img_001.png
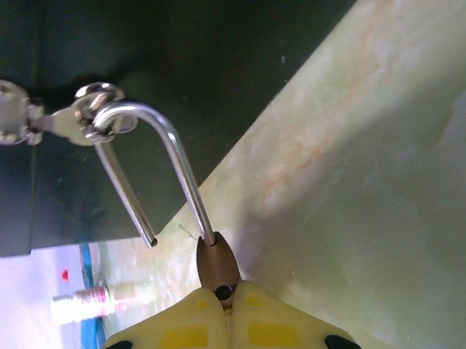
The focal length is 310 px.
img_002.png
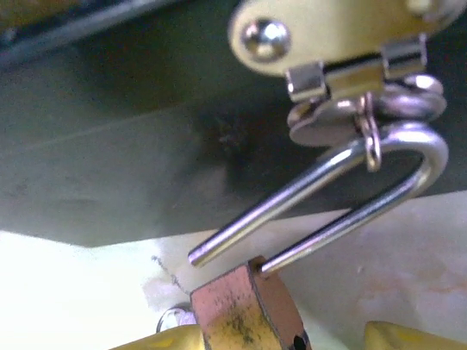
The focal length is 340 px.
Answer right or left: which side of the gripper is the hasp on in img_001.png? left
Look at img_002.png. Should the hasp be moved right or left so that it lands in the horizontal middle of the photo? left
